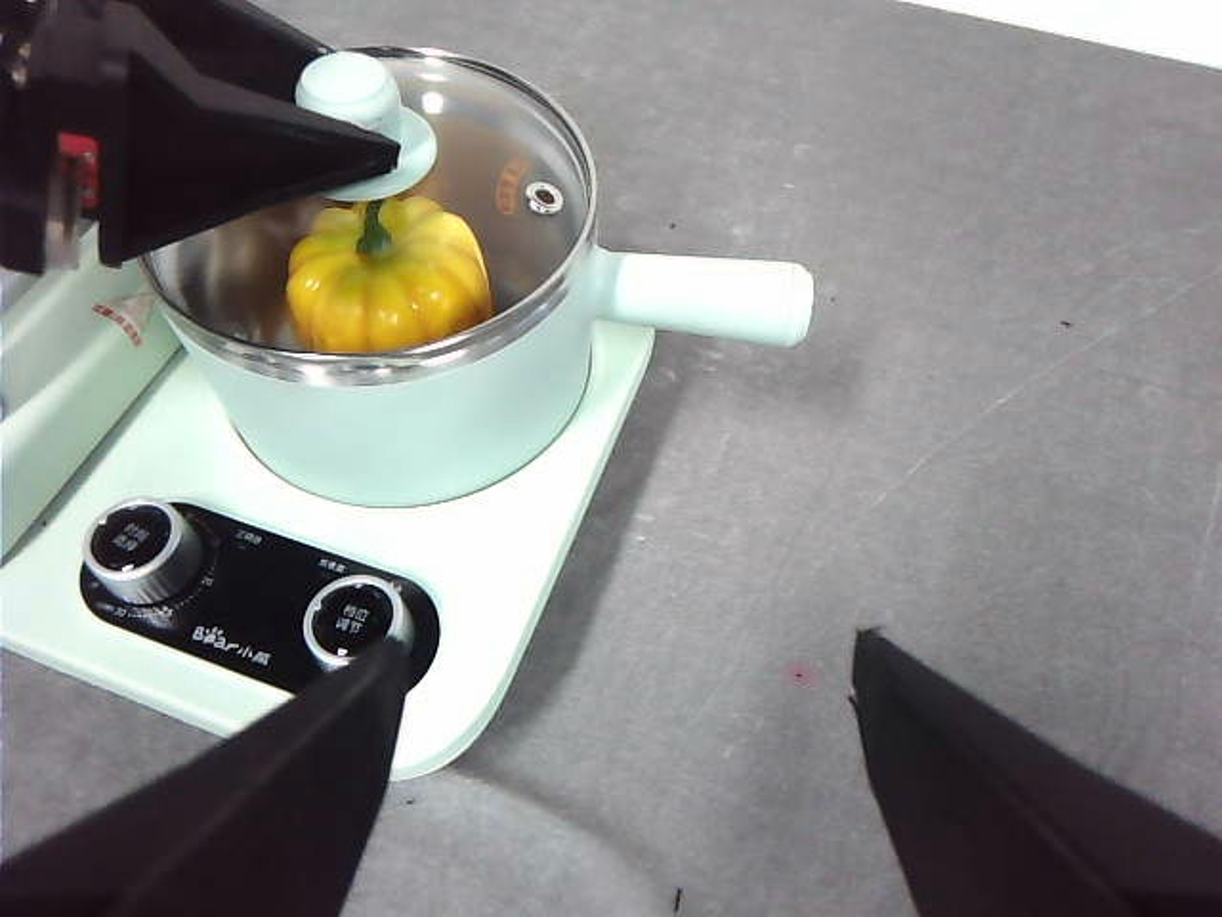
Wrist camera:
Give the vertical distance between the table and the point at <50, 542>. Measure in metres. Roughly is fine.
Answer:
0.06
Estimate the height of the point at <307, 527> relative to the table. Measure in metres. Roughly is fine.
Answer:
0.06
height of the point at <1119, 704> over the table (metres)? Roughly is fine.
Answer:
0.00
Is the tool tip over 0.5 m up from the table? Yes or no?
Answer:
No
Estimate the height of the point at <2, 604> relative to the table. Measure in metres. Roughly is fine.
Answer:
0.06
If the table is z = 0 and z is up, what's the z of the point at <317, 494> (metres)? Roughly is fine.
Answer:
0.06
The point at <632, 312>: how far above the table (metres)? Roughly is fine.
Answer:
0.11
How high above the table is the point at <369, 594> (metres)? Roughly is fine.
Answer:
0.07
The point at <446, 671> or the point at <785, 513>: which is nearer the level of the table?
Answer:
point at <785, 513>
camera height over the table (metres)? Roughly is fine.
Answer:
0.35
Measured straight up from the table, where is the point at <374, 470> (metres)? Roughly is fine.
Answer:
0.08
